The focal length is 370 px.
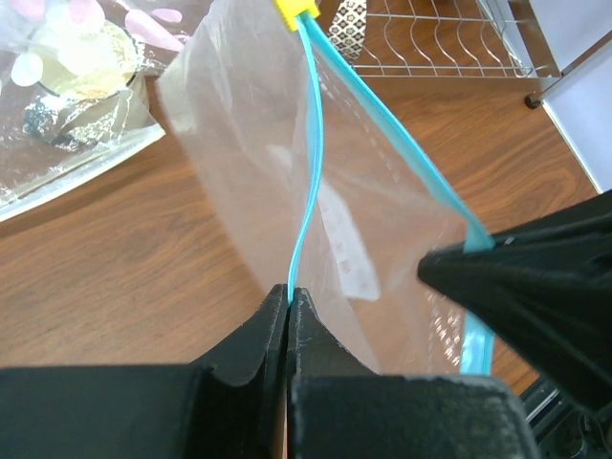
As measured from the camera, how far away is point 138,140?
0.340 metres

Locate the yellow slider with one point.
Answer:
(295, 11)

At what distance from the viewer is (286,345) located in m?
0.090

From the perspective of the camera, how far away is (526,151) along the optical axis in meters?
0.545

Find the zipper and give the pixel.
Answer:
[316, 172]

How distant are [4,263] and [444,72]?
572 millimetres

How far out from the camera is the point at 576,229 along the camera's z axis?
115mm

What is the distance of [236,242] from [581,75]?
0.589m

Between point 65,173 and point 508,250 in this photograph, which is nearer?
point 508,250

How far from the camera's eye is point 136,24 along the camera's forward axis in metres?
0.304

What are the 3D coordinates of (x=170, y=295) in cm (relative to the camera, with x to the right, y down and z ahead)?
(-14.3, 6.3, 37.5)

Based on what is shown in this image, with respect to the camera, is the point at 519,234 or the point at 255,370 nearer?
the point at 255,370

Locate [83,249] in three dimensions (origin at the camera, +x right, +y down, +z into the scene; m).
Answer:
(-0.225, 0.016, 0.363)

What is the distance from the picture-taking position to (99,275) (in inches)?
14.24

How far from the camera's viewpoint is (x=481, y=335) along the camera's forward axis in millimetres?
158

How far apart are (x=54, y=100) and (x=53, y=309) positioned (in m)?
0.188

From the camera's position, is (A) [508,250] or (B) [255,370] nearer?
(B) [255,370]

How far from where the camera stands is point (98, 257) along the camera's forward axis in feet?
1.197

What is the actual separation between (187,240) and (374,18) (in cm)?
40.0
